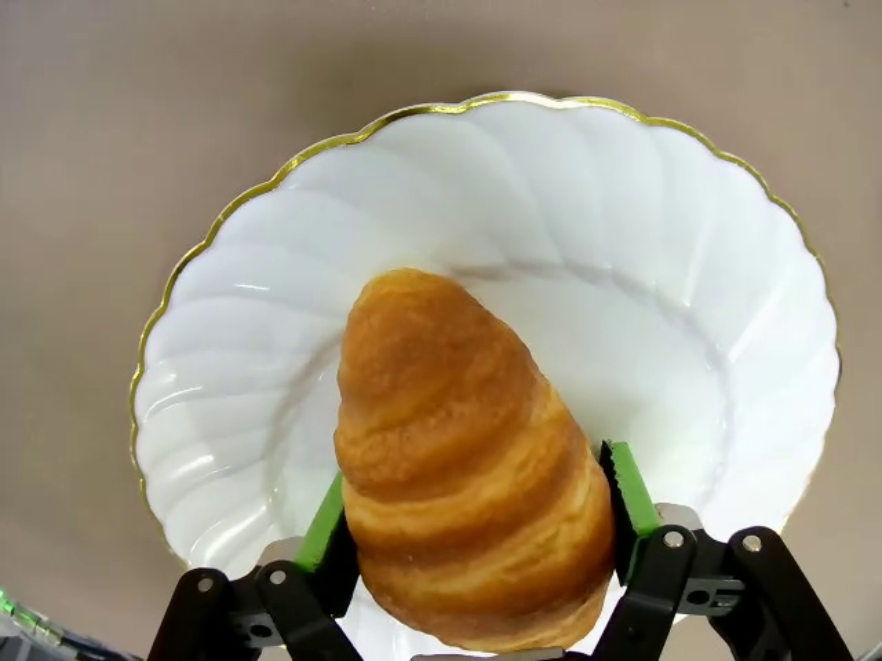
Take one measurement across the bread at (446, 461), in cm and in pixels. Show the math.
Real size ≈ 5.6 cm
Edges: (344, 474), (587, 445)
Apparent size = √((587 - 344)² + (474 - 445)²) = 245 px
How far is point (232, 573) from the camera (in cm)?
14.8
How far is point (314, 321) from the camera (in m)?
0.11
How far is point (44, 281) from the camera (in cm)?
11.2
